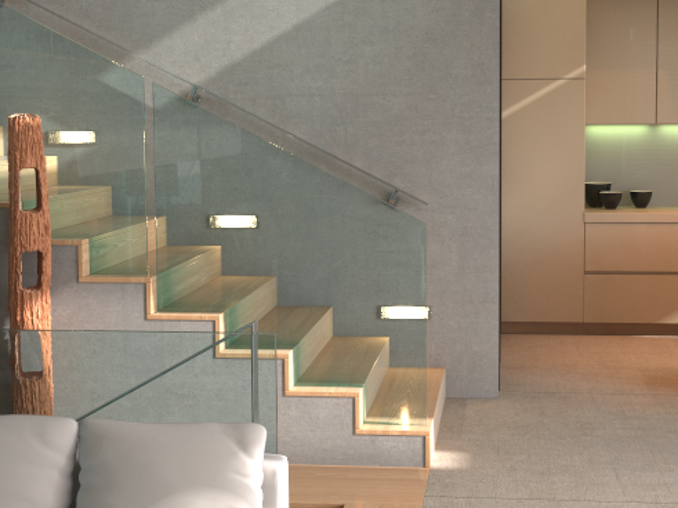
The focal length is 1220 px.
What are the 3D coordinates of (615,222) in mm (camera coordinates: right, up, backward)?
(1993, 225, -8757)

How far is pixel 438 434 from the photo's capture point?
617 centimetres

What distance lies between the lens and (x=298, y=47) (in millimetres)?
6867

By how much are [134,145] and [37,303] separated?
0.84 meters

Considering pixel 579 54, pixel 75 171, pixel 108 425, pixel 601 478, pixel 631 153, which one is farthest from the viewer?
pixel 631 153

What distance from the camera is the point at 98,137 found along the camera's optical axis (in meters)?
5.71

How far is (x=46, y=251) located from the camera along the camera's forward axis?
5563 mm

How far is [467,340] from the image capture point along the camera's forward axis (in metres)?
6.92

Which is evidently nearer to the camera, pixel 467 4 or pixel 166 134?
pixel 166 134

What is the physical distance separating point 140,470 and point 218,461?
0.19 m

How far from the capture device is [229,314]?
5.72 m

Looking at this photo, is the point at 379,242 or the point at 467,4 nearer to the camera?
the point at 379,242

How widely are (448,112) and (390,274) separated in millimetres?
1532

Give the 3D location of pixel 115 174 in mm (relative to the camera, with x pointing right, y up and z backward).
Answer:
(-1045, 372, -5722)

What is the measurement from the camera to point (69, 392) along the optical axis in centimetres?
362

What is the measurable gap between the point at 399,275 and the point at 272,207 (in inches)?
26.1

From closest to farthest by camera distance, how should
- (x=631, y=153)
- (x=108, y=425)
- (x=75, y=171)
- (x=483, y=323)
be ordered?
(x=108, y=425) < (x=75, y=171) < (x=483, y=323) < (x=631, y=153)

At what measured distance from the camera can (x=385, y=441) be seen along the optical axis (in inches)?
220

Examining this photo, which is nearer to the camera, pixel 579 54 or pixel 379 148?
pixel 379 148

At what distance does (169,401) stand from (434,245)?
11.5 feet

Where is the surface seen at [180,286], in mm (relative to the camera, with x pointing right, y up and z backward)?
(-742, -151, -5739)

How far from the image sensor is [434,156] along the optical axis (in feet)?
22.4

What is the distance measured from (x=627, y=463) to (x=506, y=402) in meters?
1.28
